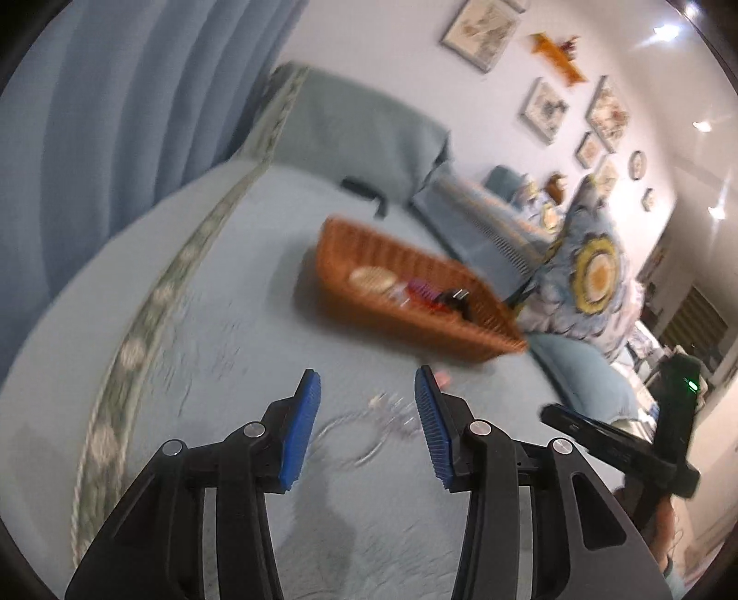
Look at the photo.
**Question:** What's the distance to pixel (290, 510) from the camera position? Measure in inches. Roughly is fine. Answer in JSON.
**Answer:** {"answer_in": 6}

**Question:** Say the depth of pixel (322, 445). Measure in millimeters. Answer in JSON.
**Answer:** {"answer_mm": 196}

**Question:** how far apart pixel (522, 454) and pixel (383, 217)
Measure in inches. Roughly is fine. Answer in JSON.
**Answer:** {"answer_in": 32}

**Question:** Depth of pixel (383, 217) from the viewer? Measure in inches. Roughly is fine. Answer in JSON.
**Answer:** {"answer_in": 32}

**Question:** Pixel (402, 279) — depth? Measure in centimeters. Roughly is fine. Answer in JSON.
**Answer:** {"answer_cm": 45}

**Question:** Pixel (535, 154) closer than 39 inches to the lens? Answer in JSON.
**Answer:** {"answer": false}

